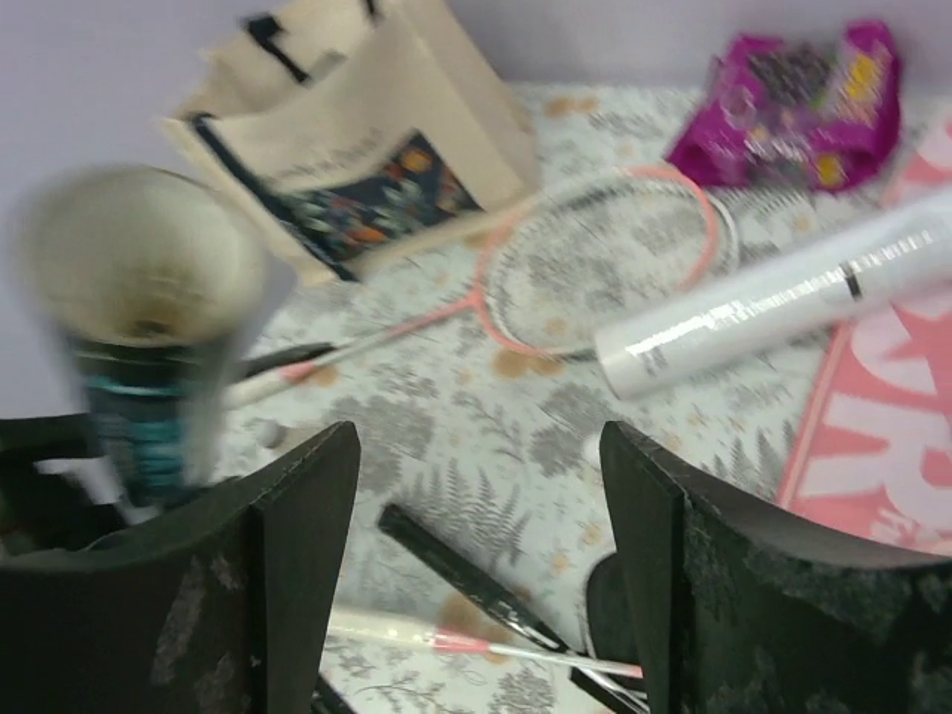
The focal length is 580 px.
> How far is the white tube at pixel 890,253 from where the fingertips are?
Around 382 millimeters, I'd say.
